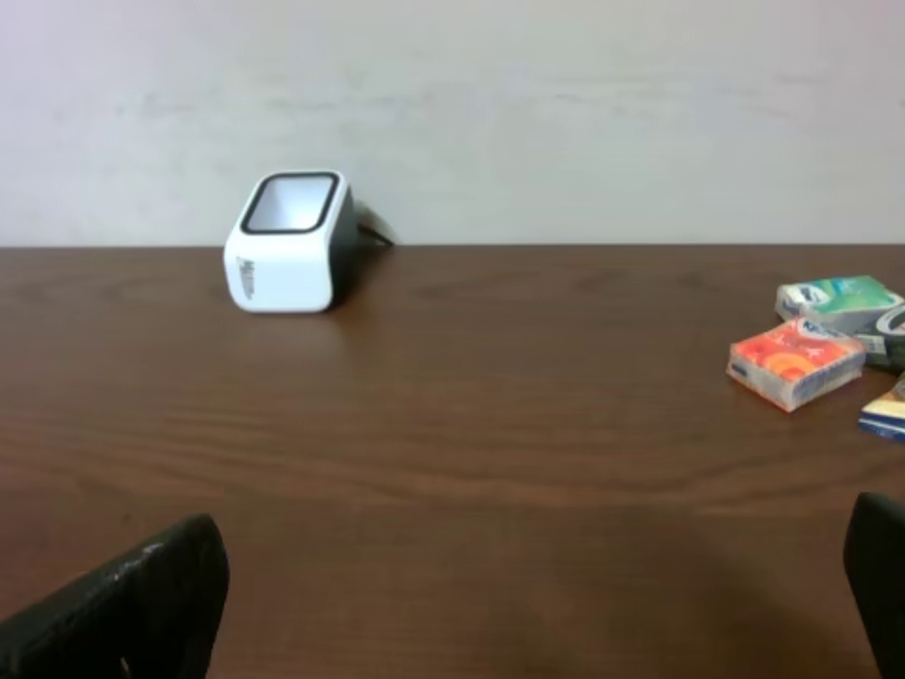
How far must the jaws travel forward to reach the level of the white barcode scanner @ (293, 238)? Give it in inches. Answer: 16 in
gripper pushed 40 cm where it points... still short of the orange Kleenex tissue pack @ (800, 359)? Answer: no
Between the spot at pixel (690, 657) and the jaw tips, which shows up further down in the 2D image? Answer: the spot at pixel (690, 657)
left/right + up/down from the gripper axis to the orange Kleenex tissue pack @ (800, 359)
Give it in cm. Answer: right by 17 cm, down by 10 cm
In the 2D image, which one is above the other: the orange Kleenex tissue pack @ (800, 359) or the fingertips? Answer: the orange Kleenex tissue pack @ (800, 359)
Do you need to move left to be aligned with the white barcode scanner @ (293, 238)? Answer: yes
